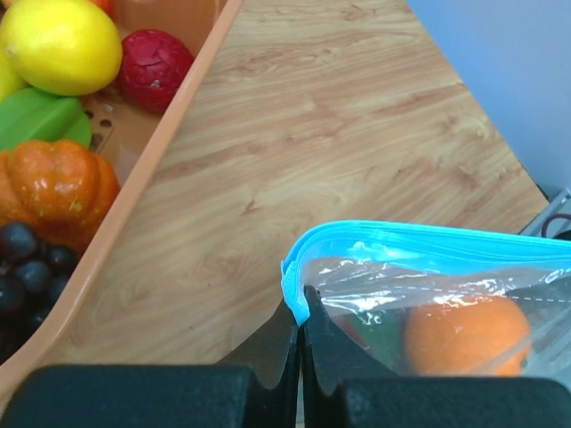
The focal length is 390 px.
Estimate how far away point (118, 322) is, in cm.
30.5
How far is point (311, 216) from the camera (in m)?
0.427
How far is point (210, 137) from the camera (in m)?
0.406
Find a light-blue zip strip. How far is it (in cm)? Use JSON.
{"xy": [387, 245], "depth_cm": 14.7}
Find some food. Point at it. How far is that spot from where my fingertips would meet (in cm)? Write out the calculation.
Where the fingertips would meet: at (300, 297), depth: about 14.9 cm
Food: at (158, 60), depth: about 31.1 cm
Forward = object depth - fingertip depth = 31.1 - 14.9 = 16.2 cm
Right of the fingertips: about -11.6 cm
Down from the fingertips: about -16.7 cm
Total distance = sqrt(forward^2 + right^2 + down^2) = sqrt(16.2^2 + (-11.6)^2 + (-16.7)^2) = 26.0 cm
